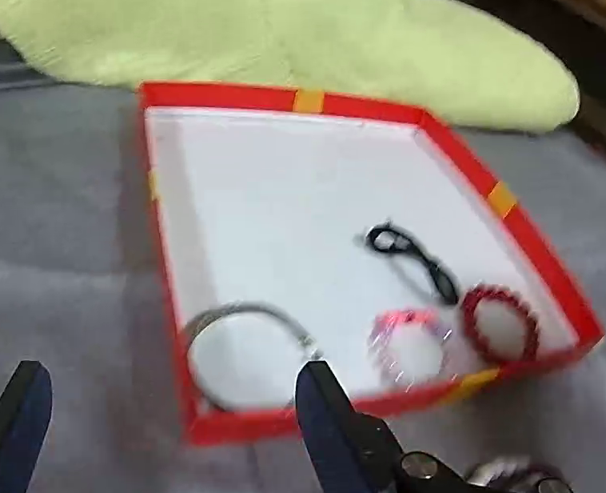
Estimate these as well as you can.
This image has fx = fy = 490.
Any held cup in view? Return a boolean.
False
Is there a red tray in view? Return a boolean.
True
